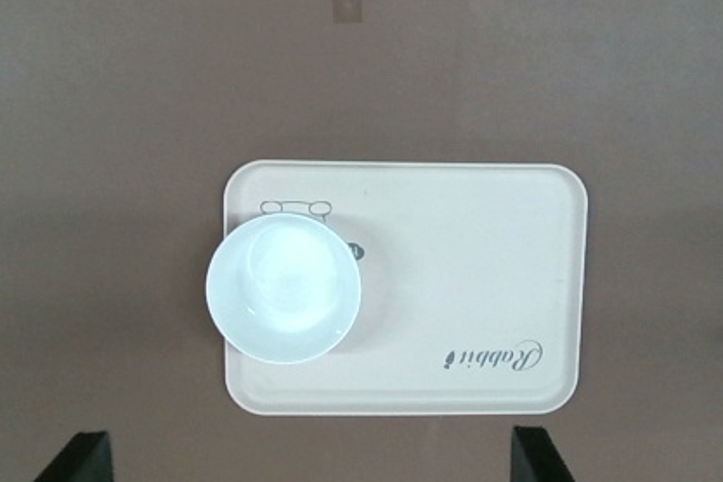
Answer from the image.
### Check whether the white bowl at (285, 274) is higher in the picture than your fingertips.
Yes.

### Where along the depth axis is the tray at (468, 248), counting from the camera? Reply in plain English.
Roughly 22.7 inches.

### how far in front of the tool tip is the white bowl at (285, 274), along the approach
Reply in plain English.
Roughly 15.4 inches.

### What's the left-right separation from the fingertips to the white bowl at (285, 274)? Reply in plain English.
Best guess: 2.0 inches to the left.

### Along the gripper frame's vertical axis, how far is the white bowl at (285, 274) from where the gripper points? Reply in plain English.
The gripper should go 1.7 inches down.

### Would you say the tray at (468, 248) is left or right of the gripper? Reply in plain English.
right

